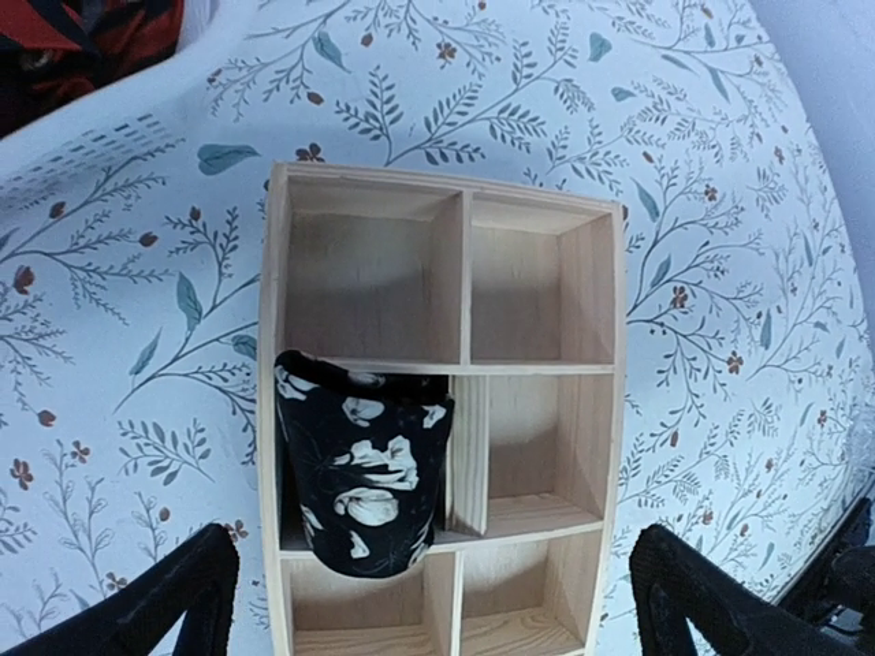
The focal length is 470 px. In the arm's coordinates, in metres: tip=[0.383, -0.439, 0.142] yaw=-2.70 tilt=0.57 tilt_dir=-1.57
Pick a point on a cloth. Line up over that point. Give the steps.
Cloth: at (365, 433)
Where the gripper would land: (391, 491)
Error right in the image ≈ -0.008 m
Error up in the image ≈ 0.020 m
Image right, in the arm's axes = (cos(yaw), sin(yaw)) = (cos(-2.70), sin(-2.70)) = (-0.904, -0.427)
Image up, in the arm's axes = (-sin(yaw), cos(yaw)) = (0.427, -0.904)
Move = error right × image right + error up × image up = -0.008 × (-0.904, -0.427) + 0.020 × (0.427, -0.904) = (0.016, -0.015) m
New position = tip + move = (0.383, -0.439) + (0.016, -0.015) = (0.399, -0.454) m
Distance to move = √(0.016² + (-0.015)²) = 0.022 m
Lined up before the move (within 0.02 m)? 0.022 ≥ 0.02, so no
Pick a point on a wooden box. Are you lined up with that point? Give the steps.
Wooden box: at (487, 286)
Where the gripper would land: (391, 491)
Error right in the image ≈ 0.066 m
Error up in the image ≈ 0.081 m
Image right, in the arm's axes = (cos(yaw), sin(yaw)) = (cos(-2.70), sin(-2.70)) = (-0.904, -0.427)
Image up, in the arm's axes = (-sin(yaw), cos(yaw)) = (0.427, -0.904)
Move = error right × image right + error up × image up = 0.066 × (-0.904, -0.427) + 0.081 × (0.427, -0.904) = (-0.025, -0.101) m
New position = tip + move = (0.383, -0.439) + (-0.025, -0.101) = (0.358, -0.540) m
Distance to move = √((-0.025)² + (-0.101)²) = 0.104 m
Lined up (within 0.02 m)? 0.104 ≥ 0.02, so no
